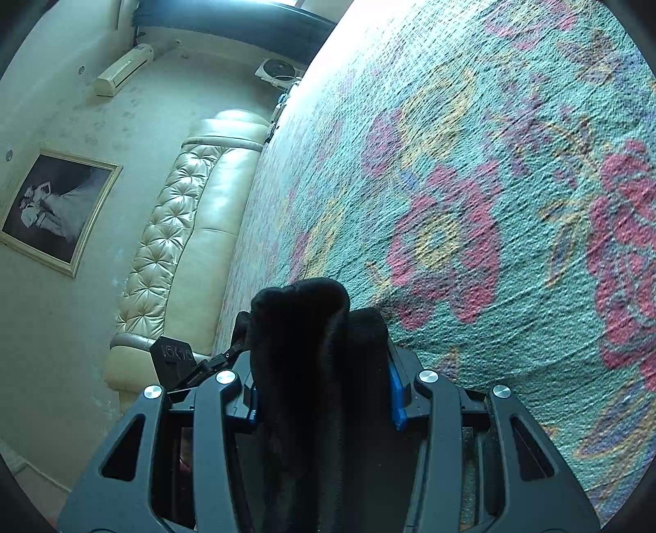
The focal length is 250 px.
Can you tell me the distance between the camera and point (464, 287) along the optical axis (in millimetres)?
104

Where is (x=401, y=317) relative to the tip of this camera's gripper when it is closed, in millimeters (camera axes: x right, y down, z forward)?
(40, -7, 8)

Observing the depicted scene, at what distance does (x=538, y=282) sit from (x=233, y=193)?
1514mm

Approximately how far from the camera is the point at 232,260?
1229 mm

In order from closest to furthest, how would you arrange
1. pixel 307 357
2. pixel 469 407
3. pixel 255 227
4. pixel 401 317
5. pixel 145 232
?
pixel 469 407 < pixel 307 357 < pixel 401 317 < pixel 255 227 < pixel 145 232

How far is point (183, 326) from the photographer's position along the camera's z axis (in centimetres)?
105.5

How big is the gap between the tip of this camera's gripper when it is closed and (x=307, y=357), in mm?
40

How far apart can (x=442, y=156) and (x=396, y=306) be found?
96 millimetres

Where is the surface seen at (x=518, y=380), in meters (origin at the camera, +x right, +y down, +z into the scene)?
(0.072, 0.043, 0.068)

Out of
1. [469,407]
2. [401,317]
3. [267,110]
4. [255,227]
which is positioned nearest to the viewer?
[469,407]

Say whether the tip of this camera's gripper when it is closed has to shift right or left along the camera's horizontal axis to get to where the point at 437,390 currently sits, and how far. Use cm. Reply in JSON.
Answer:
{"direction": "right", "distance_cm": 3.5}

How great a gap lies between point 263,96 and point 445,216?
2660 mm

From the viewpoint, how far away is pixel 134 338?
0.945m

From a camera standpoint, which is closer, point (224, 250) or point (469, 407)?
point (469, 407)

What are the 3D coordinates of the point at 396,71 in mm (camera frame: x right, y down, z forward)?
(72, -205, 203)

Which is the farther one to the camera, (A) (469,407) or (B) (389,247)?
(B) (389,247)

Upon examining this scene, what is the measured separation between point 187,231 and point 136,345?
0.683 meters

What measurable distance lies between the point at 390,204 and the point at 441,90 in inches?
3.90

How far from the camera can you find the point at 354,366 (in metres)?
0.093

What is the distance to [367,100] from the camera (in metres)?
0.251

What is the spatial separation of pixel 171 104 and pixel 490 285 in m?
2.674

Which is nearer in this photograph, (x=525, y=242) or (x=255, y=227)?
(x=525, y=242)

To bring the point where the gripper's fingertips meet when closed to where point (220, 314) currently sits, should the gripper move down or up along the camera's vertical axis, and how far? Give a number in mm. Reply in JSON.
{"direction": "down", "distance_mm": 197}

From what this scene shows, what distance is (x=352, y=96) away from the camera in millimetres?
302

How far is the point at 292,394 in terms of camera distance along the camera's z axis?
0.277 ft

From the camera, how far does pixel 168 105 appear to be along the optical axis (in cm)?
165.0

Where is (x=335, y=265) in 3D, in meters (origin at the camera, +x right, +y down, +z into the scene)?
(0.006, 0.000, 0.225)
